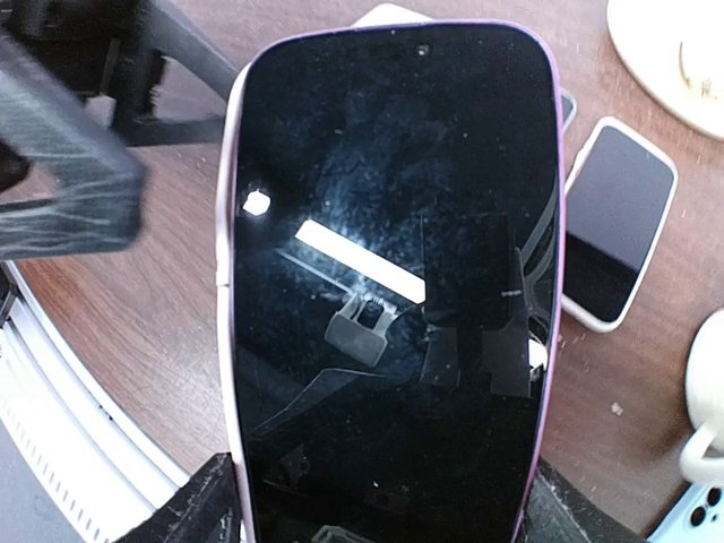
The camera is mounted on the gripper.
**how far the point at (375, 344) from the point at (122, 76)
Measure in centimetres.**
~14.4 centimetres

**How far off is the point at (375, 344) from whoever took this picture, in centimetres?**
~7.7 centimetres

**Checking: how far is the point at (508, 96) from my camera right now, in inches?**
~2.7 inches

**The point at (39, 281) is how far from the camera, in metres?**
~0.276 metres

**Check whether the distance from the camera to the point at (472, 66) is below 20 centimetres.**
Yes

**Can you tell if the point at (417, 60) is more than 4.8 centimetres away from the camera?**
Yes

